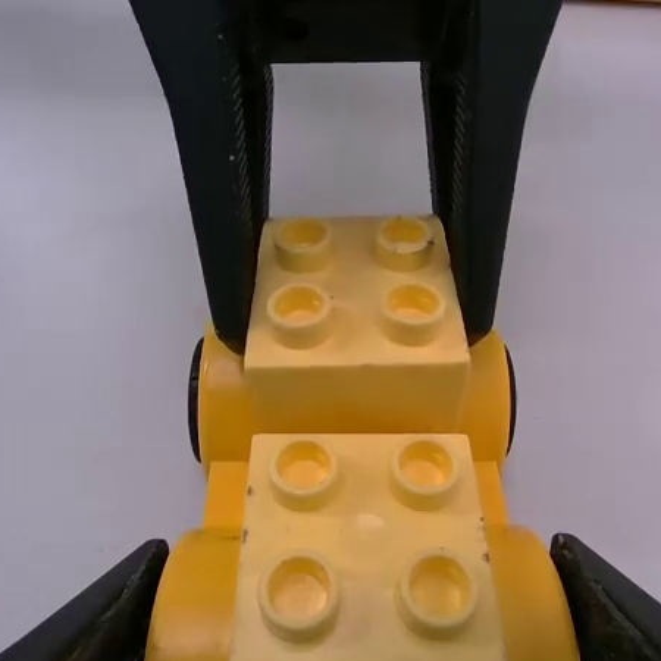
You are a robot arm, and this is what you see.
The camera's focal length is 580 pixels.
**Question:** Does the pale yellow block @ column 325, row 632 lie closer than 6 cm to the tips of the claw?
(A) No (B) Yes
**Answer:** (B)

